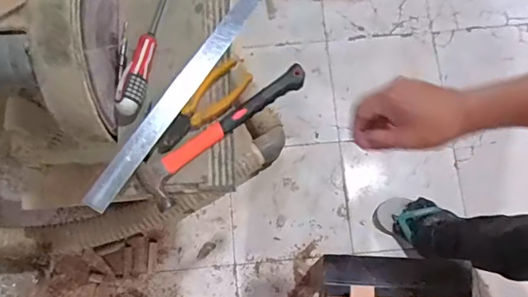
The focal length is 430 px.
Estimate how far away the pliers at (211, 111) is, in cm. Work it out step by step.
Edges: (238, 59), (164, 153)
Actual size across the view ≈ 16.4 cm
Apparent size = √((238 − 164)² + (153 − 59)²) = 120 px
Depth = focal length × actual size ÷ apparent size = 430 × 16.4 ÷ 120 = 58.8 cm
